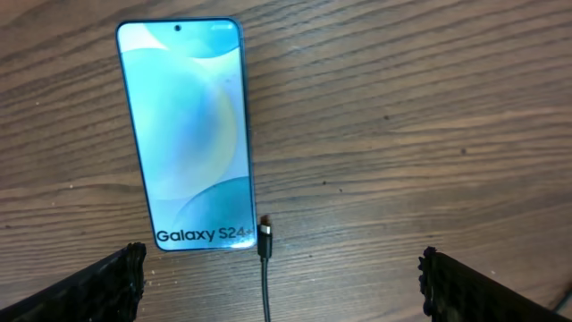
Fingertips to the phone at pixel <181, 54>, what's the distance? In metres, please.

0.141

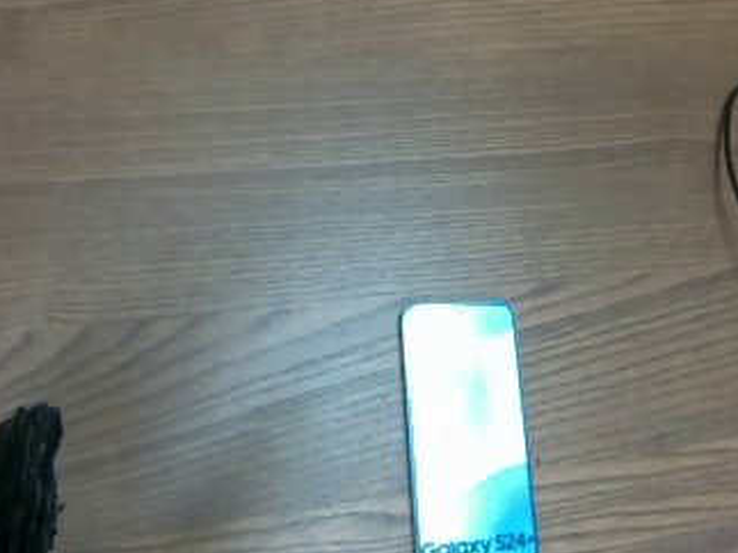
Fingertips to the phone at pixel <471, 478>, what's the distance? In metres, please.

0.382

